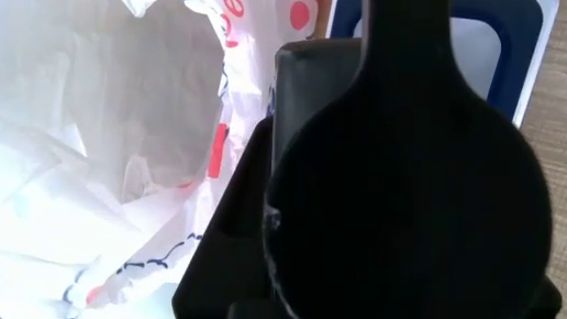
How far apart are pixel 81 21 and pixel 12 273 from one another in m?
0.212

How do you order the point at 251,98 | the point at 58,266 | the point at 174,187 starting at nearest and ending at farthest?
the point at 251,98 < the point at 58,266 < the point at 174,187

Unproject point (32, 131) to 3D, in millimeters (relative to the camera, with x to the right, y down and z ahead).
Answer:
(-193, -22, 288)

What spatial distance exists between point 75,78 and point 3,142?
8.1 centimetres

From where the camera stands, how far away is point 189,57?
0.304 meters

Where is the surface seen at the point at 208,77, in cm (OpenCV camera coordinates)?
(-6.0, -6.6, 29.3)

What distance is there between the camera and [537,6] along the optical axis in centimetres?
12.1

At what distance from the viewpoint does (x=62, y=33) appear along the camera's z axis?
1.023ft

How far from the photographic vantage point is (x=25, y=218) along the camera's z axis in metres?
0.249

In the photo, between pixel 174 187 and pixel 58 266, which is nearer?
pixel 58 266

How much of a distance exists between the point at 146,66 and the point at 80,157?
95mm

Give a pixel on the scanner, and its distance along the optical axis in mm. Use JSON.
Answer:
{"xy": [517, 46], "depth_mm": 125}

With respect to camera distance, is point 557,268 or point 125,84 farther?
point 125,84

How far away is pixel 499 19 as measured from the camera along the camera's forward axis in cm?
12.8

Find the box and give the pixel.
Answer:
(314, 87)

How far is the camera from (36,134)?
28.8cm

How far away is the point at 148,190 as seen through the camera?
298mm

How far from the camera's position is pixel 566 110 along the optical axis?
0.170 m

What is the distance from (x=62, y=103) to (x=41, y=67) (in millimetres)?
33
